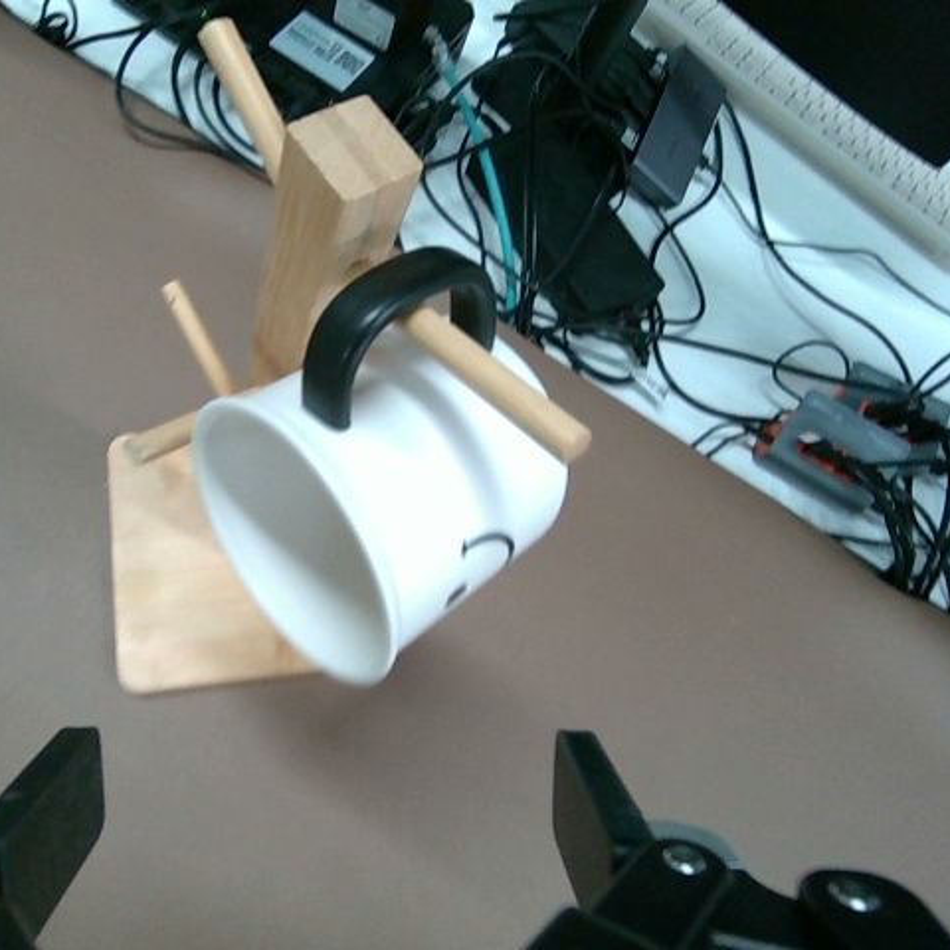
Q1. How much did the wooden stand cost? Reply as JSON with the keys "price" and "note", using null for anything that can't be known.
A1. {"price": null, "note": "The photo doesn't show what the stand cost."}

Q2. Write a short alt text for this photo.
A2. White mug hanging on a wooden stand

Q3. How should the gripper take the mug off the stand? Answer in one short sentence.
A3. Grip the mug firmly and slide it along the peg toward its free end until the handle clears it, without tipping the stand.

Q4. Would a move to the left bring the gripper in line with the rack at [196, 598]? Answer yes or no.
A4. yes

Q5. What forward advance puts the fingertips level with the rack at [196, 598] in cm? Just the number.
A5. 29.6

